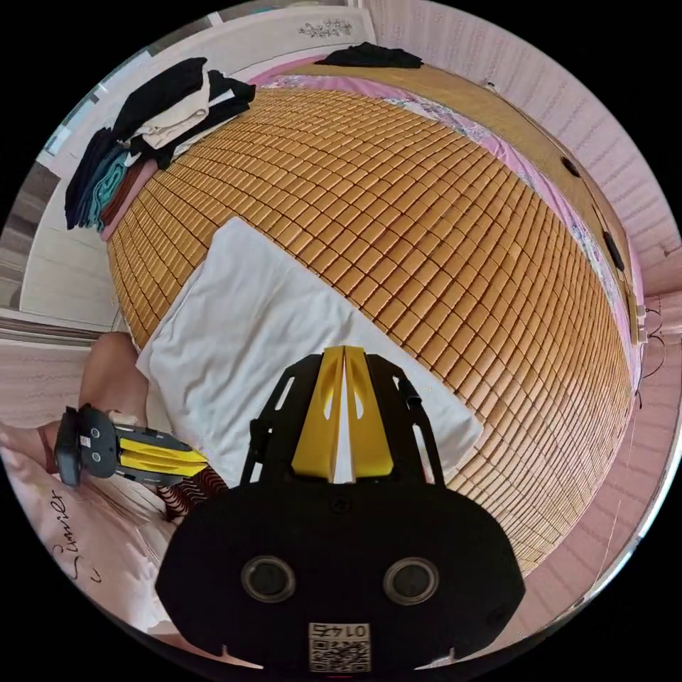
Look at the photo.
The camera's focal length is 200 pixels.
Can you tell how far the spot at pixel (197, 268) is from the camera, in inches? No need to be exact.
Approx. 10 inches
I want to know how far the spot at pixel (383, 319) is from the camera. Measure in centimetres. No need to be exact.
Approx. 24 centimetres
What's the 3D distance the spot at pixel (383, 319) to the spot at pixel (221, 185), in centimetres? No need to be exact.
Approx. 40 centimetres
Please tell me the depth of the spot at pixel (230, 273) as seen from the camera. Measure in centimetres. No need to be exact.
Approx. 26 centimetres
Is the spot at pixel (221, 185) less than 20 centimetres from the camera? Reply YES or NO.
NO
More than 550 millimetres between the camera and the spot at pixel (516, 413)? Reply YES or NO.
NO
